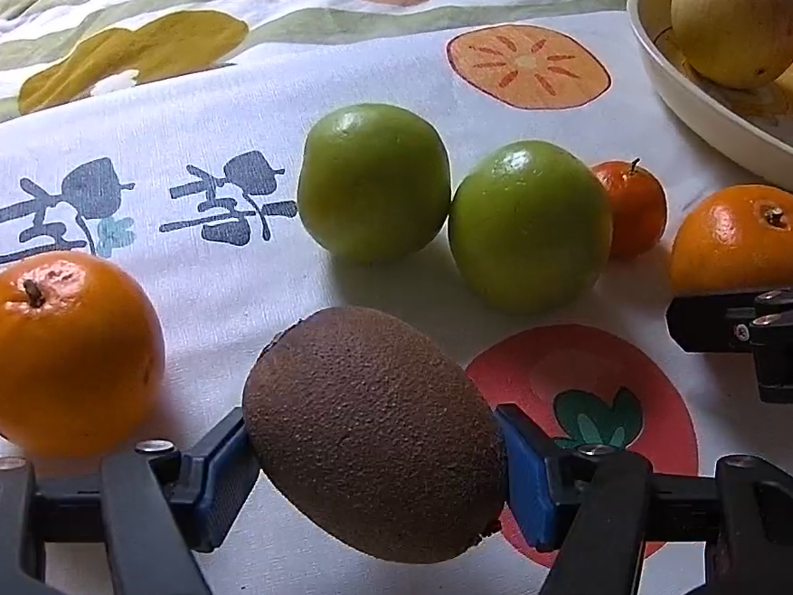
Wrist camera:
> Edge to edge, how wide is the green fruit at pixel (531, 222) in centimetres?
5.3
> Tell me the distance from the viewpoint to the kiwi at pixel (370, 430). Answer in centimetres.
12.2
> Where along the depth axis is the green fruit at pixel (531, 222), counting from the camera in centimetres?
19.8
> What's the depth of the fruit-printed cloth at pixel (174, 177) in this frame in centimetres?
26.7
